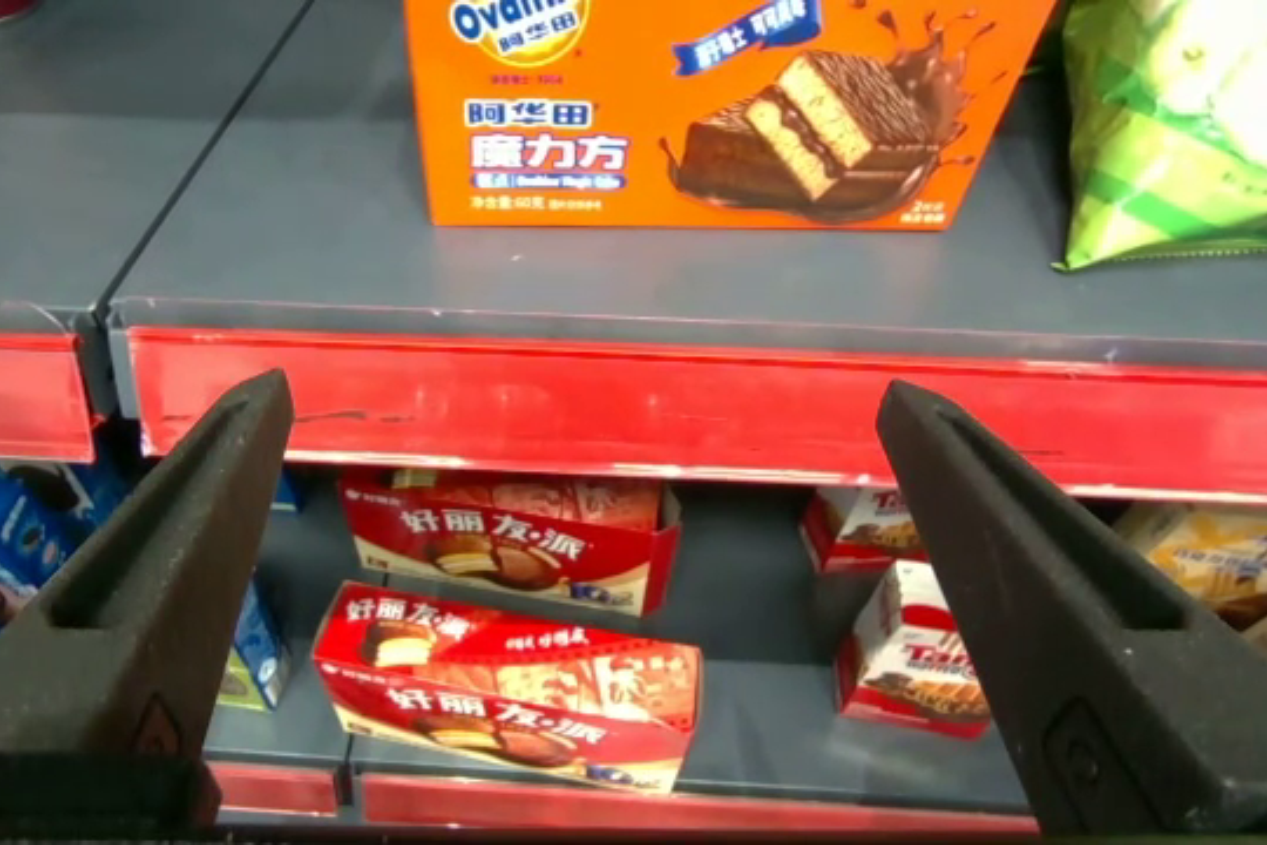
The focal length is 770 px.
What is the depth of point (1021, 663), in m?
0.087
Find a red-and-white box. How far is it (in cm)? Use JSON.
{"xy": [557, 700], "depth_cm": 47.5}
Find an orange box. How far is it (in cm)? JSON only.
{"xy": [625, 113], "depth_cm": 23.6}
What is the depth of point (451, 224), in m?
0.266
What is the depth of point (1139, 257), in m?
0.252
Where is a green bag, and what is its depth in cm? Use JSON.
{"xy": [1179, 62], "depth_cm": 23.2}
